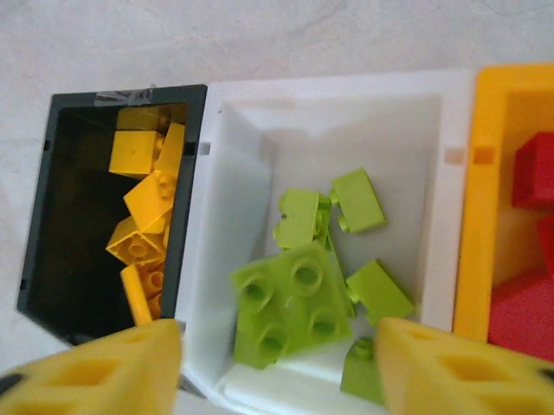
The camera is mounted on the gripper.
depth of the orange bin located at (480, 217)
approximately 12.2 centimeters

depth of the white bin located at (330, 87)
approximately 15.1 centimeters

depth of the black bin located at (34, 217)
approximately 21.5 centimeters

